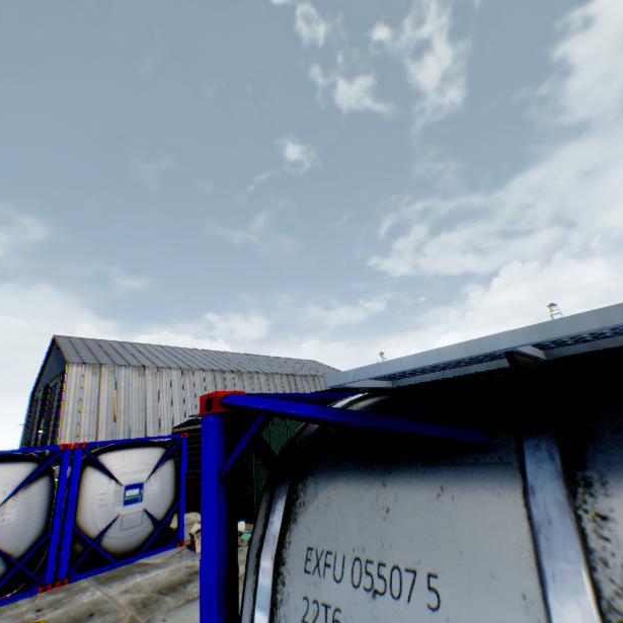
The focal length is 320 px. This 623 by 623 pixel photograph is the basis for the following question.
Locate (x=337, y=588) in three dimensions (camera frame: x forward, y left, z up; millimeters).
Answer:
(1373, -111, -1171)

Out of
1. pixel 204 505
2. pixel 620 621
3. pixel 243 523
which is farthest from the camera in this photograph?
pixel 243 523

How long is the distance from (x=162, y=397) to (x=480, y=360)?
133 ft

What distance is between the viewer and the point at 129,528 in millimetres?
8641

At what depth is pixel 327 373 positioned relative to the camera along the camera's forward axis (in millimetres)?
61271

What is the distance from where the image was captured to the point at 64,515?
8.08 meters

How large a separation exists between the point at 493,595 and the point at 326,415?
2.98 ft

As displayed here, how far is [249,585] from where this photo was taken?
1.71 metres

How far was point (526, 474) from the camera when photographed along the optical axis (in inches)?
45.2

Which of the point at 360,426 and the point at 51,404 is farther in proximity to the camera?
the point at 51,404

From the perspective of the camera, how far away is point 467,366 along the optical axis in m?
1.78

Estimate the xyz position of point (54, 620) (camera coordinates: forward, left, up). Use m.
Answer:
(5.86, 4.62, -5.58)

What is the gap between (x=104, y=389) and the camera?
33.2 metres

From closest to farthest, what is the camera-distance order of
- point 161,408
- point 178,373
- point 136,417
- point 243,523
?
1. point 243,523
2. point 136,417
3. point 161,408
4. point 178,373

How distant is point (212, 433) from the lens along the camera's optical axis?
2.08 m

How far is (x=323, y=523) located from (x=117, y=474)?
9629 mm

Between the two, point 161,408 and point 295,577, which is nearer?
point 295,577

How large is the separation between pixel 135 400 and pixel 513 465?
130ft

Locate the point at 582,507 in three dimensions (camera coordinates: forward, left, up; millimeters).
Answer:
(990, -825, -598)

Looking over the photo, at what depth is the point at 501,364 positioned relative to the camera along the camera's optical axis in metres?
1.66

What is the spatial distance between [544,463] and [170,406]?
1605 inches

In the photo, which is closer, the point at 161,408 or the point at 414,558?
the point at 414,558

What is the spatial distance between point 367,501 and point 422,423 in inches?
17.1
